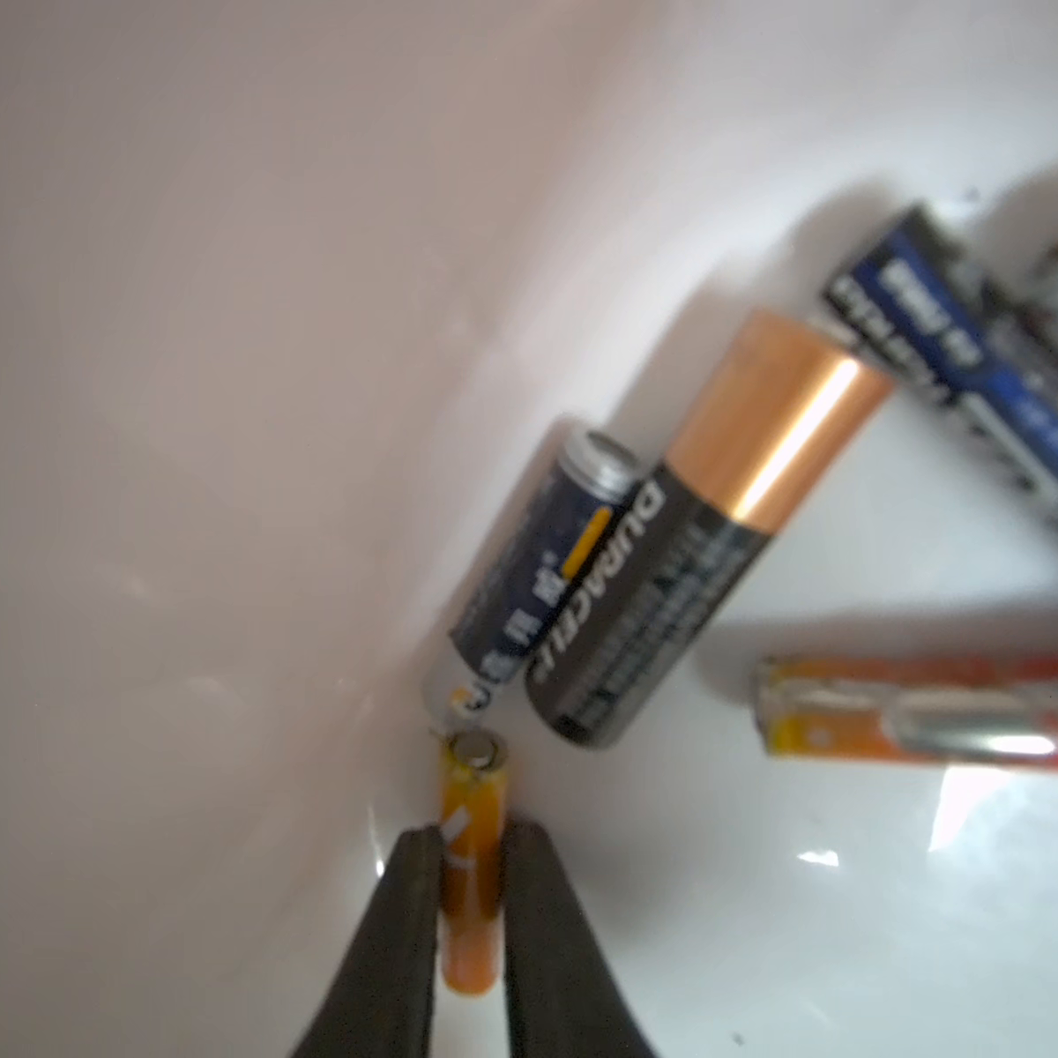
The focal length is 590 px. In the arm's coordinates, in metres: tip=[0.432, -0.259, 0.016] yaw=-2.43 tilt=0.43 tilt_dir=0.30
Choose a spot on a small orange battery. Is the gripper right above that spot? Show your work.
Small orange battery: pixel (473, 885)
Where the gripper would land: (464, 857)
Offset right in the image ~ 0.005 m
Offset up in the image ~ 0.005 m (measured in the arm's xy plane; from this camera angle, the point appears below the landing spot)
Image right, in the arm's axes = (cos(yaw), sin(yaw)) = (cos(-2.43), sin(-2.43)) = (-0.757, -0.653)
Image up, in the arm's axes = (-sin(yaw), cos(yaw)) = (0.653, -0.757)
Move = offset right * image right + offset up * image up = 0.005 * (-0.757, -0.653) + 0.005 * (0.653, -0.757) = (-0.001, -0.007) m
New position = tip + move = (0.432, -0.259) + (-0.001, -0.007) = (0.431, -0.266) m
Distance to move = sqrt((-0.001)**2 + (-0.007)**2) = 0.007 m
Lined up (within 0.02 m)? 0.007 < 0.02, so yes
